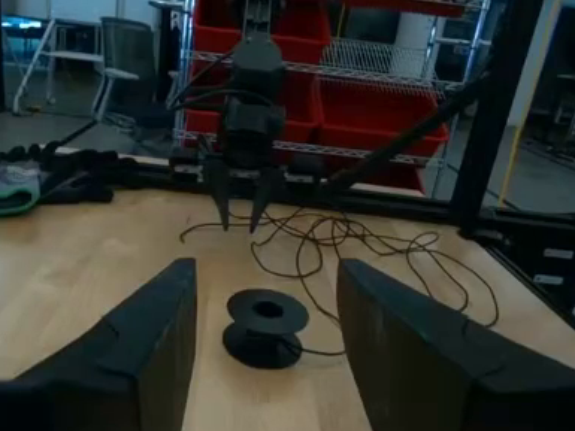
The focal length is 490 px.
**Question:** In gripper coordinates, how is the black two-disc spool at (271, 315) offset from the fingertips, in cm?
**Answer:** right by 2.6, then down by 17.3, then forward by 24.7

